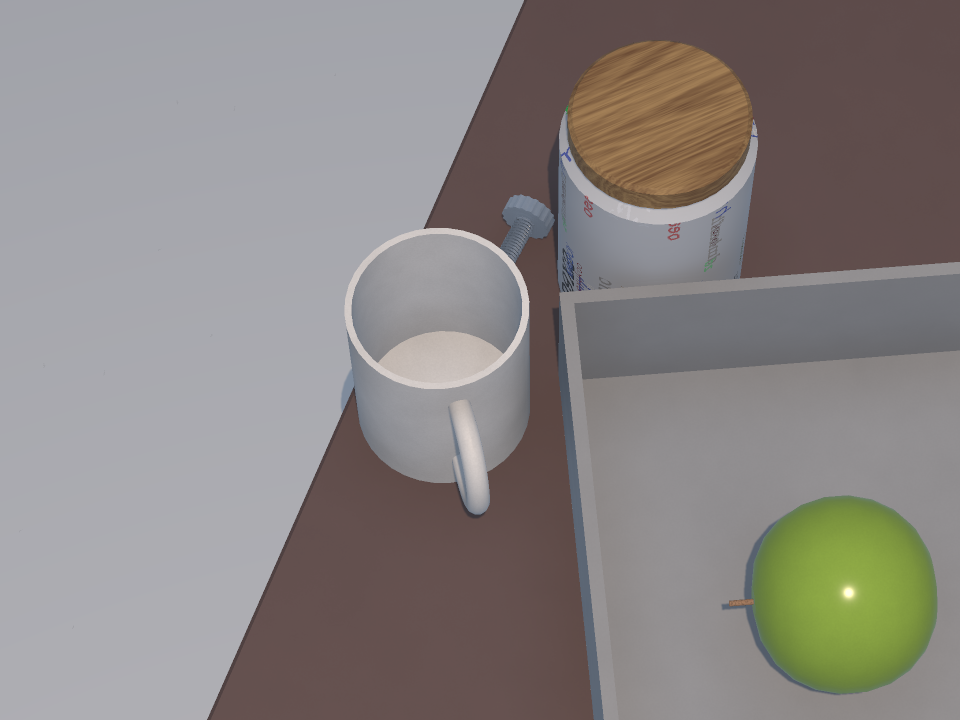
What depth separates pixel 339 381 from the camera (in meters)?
1.894

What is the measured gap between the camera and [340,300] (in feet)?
6.318

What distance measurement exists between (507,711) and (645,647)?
66mm

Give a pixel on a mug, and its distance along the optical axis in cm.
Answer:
(441,335), 119.3 cm

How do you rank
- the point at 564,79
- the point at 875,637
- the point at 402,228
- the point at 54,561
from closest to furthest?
the point at 875,637
the point at 564,79
the point at 54,561
the point at 402,228

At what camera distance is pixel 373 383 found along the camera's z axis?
3.611 feet

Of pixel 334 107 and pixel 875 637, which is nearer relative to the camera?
pixel 875 637

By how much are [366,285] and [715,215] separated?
0.155 m

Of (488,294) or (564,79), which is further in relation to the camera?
(564,79)

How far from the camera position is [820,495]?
1.152m

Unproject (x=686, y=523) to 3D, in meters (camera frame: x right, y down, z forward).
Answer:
(0.092, 0.073, 1.147)

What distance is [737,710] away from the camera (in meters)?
1.105

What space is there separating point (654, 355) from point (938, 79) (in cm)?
21.9

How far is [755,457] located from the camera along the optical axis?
116.2 cm

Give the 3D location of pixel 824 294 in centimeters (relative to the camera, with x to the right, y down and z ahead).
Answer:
(15.1, -2.9, 112.9)

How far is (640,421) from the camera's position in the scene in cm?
117.1

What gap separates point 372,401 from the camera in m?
1.119

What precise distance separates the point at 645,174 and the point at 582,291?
0.072 metres
